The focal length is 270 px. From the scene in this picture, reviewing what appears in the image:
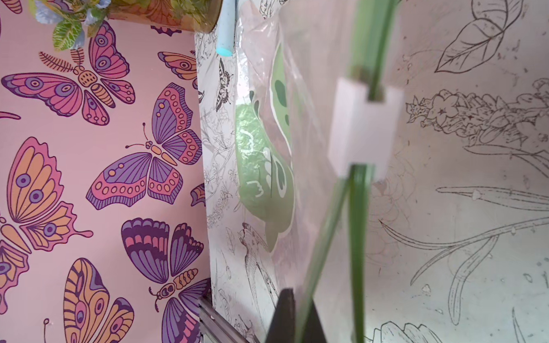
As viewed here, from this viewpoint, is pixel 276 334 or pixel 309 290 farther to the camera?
pixel 309 290

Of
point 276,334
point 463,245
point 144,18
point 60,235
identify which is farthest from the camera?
point 60,235

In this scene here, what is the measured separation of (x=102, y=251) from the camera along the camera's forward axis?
0.580m

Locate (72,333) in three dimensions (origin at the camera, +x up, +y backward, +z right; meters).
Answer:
(-0.274, -0.553, -0.366)

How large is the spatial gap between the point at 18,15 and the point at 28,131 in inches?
8.05

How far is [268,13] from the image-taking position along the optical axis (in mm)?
344

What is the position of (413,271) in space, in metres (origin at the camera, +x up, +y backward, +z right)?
(-0.069, -0.205, 0.105)

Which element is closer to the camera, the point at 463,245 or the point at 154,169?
the point at 463,245

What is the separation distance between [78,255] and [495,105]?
2.199ft

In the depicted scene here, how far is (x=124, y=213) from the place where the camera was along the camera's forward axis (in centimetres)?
60.4

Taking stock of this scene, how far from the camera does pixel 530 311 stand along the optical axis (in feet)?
0.484

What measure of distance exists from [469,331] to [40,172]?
66.7cm

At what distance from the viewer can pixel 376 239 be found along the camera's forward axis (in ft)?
0.756

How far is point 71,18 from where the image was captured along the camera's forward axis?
38.1cm

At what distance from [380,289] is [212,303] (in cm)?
45.9

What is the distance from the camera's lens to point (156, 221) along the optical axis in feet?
2.079

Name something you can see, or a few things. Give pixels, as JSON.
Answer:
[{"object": "white slider", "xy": [366, 125]}]

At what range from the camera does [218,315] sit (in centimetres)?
57.7
